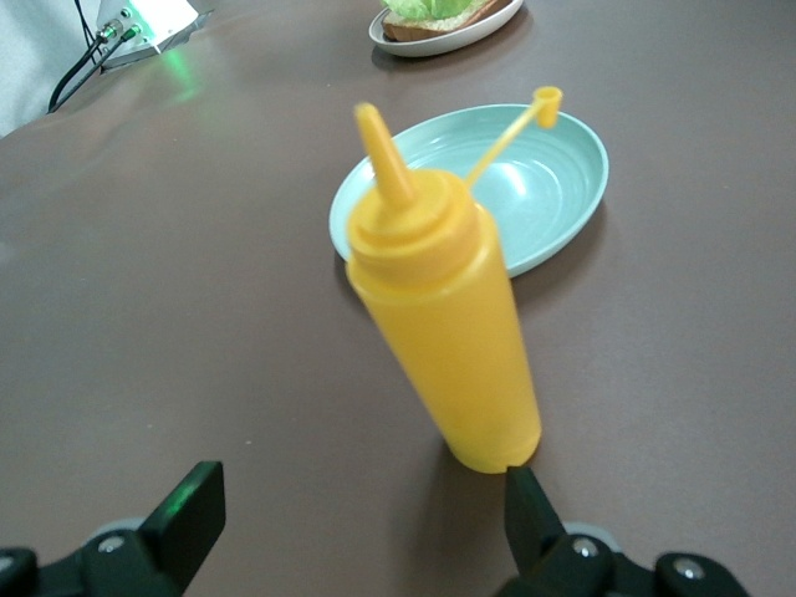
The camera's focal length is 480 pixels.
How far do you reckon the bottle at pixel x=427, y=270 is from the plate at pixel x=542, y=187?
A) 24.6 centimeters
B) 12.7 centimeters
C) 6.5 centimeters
A)
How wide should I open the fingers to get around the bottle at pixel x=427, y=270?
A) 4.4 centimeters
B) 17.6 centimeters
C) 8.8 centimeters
A)
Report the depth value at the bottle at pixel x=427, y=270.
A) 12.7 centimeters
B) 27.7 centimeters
A)
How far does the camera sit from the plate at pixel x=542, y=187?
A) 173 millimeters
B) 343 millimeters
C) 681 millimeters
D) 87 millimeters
B)
